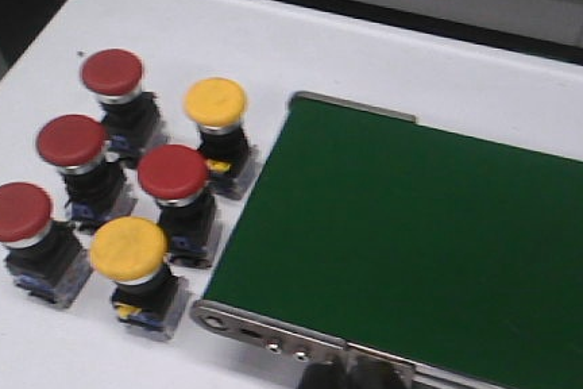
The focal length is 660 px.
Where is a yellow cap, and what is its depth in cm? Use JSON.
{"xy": [128, 247], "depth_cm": 33.4}
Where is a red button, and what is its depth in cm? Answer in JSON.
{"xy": [12, 214], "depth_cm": 34.4}
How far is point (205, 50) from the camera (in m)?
0.524
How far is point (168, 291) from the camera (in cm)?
37.0
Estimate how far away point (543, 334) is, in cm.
32.1
